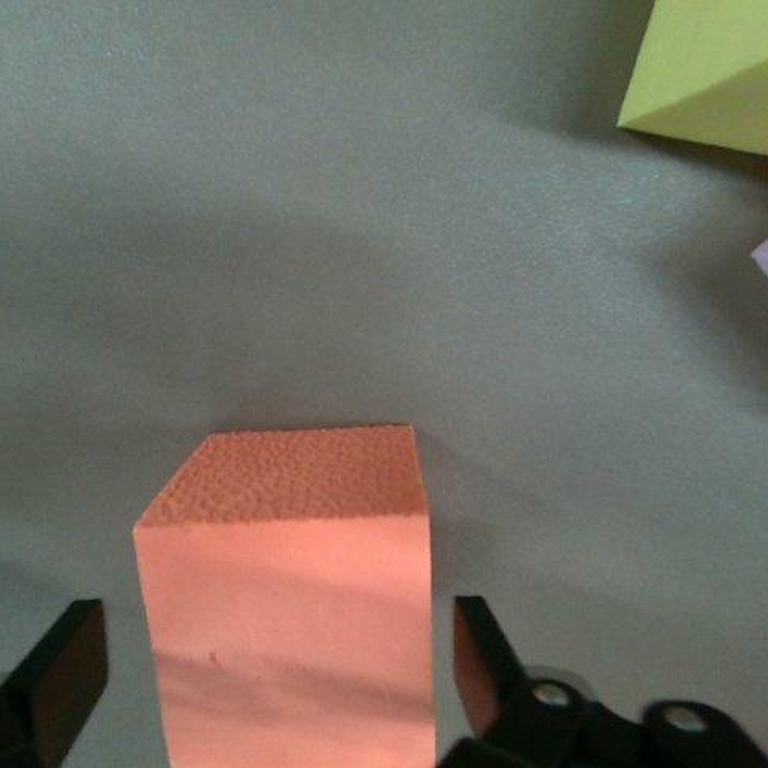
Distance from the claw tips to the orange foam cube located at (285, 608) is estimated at 4.7 cm.
